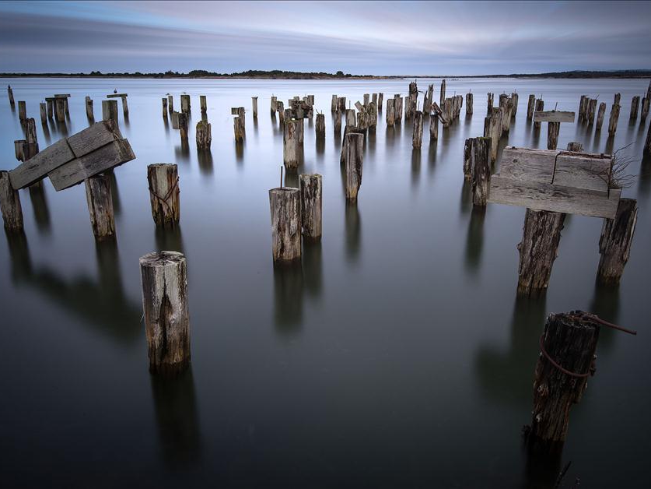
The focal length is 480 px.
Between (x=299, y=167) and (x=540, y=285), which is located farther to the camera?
(x=299, y=167)

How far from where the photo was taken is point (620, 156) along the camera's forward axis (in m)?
11.4

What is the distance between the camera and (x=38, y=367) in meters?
3.43

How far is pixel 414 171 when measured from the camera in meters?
10.2

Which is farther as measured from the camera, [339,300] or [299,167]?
[299,167]

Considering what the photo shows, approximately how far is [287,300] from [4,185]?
390cm

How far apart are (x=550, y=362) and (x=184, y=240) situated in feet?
15.4

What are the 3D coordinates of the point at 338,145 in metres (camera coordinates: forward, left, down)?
(13.79, -0.38, -2.85)

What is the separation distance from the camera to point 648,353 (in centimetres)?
363

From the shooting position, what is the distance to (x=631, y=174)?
9837mm

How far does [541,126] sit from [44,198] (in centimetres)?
1743

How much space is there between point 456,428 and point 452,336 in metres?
1.12

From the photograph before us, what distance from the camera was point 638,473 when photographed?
2515mm

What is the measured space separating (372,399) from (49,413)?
200cm

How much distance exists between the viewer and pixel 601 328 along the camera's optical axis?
4011mm

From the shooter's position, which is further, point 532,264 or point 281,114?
point 281,114

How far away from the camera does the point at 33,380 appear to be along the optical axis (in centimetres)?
328

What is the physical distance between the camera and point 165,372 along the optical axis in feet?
10.7

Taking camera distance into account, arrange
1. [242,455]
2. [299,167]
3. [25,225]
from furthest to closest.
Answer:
[299,167] → [25,225] → [242,455]

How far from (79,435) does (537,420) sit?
2.56m

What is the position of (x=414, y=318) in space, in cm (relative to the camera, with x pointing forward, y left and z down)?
(410, -77, 64)

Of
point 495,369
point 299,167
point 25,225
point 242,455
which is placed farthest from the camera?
point 299,167

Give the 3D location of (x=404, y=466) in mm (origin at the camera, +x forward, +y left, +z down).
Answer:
(2558, -424, 1184)
